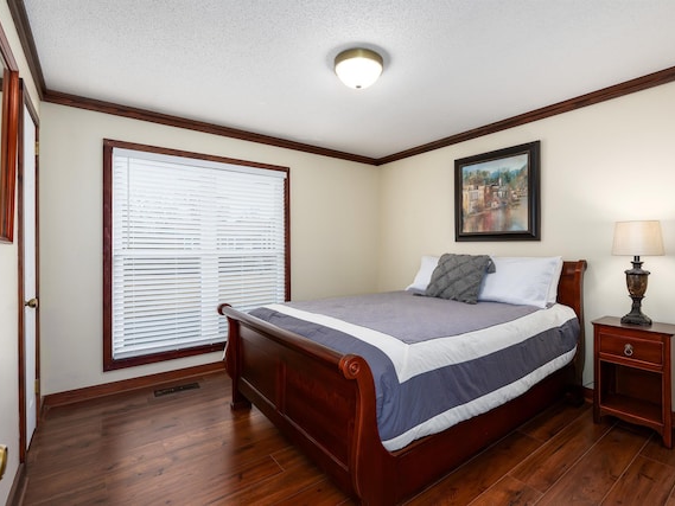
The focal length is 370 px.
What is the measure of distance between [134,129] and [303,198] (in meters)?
1.69

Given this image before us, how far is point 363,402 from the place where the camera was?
1.48 metres

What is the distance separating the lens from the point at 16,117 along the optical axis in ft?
5.03

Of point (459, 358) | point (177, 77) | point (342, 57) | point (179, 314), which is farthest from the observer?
point (179, 314)

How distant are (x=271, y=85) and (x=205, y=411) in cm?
243

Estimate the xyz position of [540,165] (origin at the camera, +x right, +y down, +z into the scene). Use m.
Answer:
(1.77, -0.76, 3.11)

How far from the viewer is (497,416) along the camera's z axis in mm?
2078

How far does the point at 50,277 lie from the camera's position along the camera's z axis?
2880 mm

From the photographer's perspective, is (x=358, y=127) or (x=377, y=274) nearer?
(x=358, y=127)

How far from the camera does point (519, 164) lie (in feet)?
10.6

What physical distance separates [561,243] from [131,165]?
12.1 feet

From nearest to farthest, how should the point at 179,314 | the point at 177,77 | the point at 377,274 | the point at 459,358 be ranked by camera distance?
the point at 459,358, the point at 177,77, the point at 179,314, the point at 377,274

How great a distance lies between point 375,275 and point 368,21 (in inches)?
130

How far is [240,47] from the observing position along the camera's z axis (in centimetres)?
221

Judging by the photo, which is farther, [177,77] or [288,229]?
[288,229]

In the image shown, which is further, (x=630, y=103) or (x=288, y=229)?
(x=288, y=229)

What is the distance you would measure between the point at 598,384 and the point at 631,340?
1.27 ft

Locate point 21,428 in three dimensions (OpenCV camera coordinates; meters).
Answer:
(-1.63, 0.91, 1.99)

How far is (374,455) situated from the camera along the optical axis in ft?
4.97

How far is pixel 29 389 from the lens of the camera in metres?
2.30

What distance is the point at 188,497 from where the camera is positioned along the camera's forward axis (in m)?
1.80

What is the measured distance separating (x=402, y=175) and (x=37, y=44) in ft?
11.3

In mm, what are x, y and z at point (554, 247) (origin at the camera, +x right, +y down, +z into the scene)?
(1854, -50, 3038)
